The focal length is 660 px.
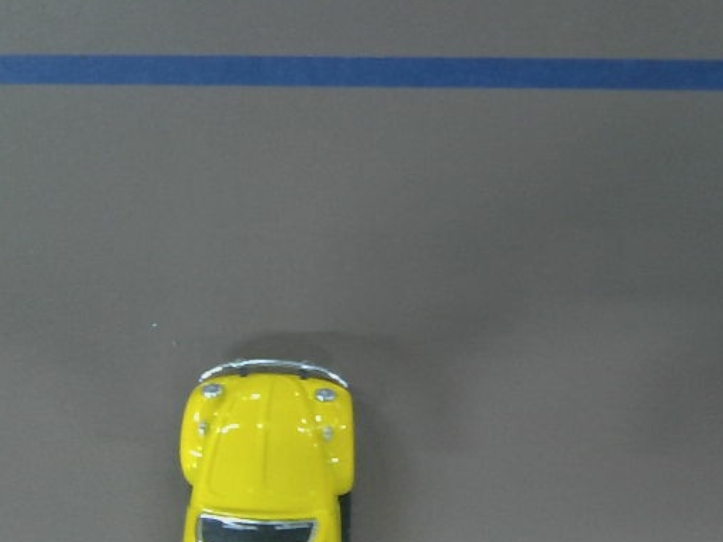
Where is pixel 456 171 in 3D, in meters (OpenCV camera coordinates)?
(0.030, -0.031, 0.210)

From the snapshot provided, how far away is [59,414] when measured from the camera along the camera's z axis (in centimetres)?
20.1

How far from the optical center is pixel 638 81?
213mm

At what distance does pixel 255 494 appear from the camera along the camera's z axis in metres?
0.17

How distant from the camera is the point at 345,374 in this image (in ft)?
0.67

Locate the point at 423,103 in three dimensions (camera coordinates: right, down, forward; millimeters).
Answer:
(20, -54, 212)

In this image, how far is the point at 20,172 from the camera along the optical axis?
0.21 m

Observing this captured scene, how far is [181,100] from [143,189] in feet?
0.10

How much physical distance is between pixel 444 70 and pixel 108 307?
0.13 meters

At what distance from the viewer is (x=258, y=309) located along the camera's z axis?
20.5 cm

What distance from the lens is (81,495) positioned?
0.20 m

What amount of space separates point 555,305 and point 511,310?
0.01 m

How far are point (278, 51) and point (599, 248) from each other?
119 millimetres

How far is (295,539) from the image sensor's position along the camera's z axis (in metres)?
0.17

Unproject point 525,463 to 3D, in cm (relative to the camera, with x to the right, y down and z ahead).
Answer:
(4.9, 5.8, 20.2)

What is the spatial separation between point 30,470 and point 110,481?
25 millimetres

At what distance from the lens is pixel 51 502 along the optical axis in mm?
198

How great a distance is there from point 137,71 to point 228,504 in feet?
0.45
